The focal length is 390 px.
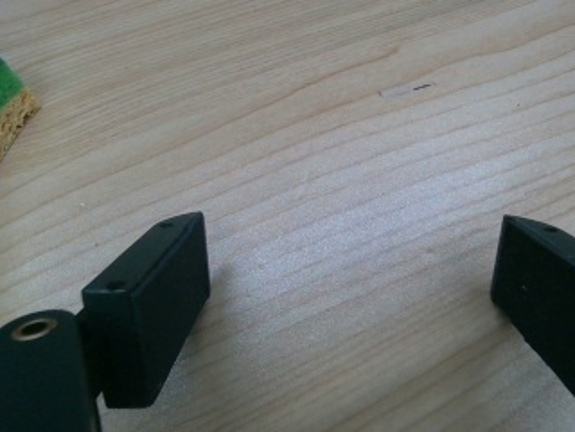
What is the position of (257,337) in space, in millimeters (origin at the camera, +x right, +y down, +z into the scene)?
(-7, 30, 98)

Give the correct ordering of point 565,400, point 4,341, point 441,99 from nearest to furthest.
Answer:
point 4,341, point 565,400, point 441,99

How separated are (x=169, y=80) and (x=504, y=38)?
128mm

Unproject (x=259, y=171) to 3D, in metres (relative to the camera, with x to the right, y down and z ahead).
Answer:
(-0.008, -0.014, 0.122)

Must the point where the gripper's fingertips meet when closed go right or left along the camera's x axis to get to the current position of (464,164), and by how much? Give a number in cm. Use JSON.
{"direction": "right", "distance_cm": 3.9}

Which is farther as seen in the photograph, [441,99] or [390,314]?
[441,99]

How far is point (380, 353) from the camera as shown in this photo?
0.10m

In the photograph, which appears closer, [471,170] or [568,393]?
[568,393]

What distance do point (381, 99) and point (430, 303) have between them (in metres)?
0.07

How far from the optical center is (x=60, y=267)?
0.11 meters

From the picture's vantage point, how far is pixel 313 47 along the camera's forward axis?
0.15 m

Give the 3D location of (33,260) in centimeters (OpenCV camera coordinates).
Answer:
(-7.0, 1.2, 11.2)

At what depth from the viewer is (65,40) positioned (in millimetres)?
156

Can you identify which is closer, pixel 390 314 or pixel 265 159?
pixel 390 314

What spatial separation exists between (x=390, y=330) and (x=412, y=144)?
0.06 metres

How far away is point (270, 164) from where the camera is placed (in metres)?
0.12

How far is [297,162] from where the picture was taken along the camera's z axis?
123mm

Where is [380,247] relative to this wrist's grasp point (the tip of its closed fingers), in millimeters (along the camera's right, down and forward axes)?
(9, 1, -5)

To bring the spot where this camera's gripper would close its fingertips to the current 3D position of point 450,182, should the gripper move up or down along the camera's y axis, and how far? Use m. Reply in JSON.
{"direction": "up", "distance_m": 0.018}

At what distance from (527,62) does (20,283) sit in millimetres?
181

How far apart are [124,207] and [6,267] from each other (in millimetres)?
34

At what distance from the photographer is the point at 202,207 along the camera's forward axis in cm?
11.7

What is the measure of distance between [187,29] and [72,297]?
109 mm

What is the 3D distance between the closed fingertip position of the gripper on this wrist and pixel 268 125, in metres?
0.05

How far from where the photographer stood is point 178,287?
76mm

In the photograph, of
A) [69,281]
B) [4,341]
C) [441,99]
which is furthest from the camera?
[441,99]

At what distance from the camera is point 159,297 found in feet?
0.23
